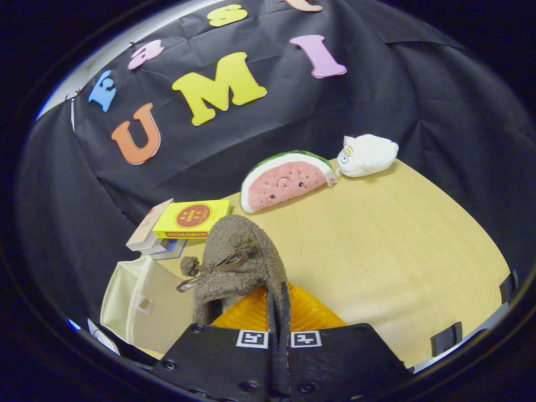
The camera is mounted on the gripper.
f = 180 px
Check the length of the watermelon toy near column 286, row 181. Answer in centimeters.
Roughly 28.3 centimeters at its longest.
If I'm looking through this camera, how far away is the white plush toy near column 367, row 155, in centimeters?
Depth: 47.4 centimeters.
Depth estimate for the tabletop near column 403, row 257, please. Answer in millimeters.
Looks like 282 millimeters.
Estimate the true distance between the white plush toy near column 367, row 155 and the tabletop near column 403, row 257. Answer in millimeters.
My estimate is 341 millimeters.
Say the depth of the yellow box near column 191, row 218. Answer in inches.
Maybe 21.4 inches.
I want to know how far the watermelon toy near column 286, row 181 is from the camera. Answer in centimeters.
Estimated at 52.2 centimeters.
